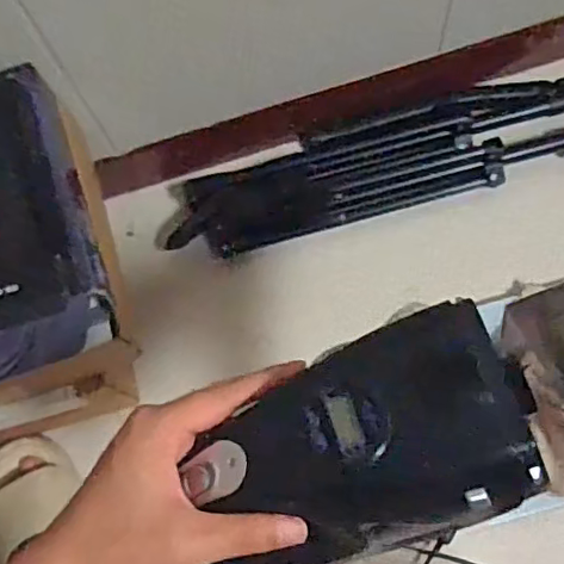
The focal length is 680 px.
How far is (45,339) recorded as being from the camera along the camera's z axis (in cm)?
58.8

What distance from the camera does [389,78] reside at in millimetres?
905

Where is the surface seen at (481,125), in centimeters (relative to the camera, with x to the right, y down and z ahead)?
(24.7, -18.6, 86.7)

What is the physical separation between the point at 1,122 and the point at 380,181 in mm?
476

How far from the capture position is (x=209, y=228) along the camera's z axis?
0.885 metres

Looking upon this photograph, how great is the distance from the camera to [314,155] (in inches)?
36.34

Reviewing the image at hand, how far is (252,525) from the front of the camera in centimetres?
29.8

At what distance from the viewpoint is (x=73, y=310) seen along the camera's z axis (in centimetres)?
59.0

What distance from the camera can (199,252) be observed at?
0.882 meters

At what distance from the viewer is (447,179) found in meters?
0.891

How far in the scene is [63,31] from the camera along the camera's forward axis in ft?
2.134

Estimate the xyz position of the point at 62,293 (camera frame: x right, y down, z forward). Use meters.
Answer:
(-0.184, 0.014, 0.588)

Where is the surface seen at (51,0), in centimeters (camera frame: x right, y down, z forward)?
(-19.3, -23.2, 62.8)

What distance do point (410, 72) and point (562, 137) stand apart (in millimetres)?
208
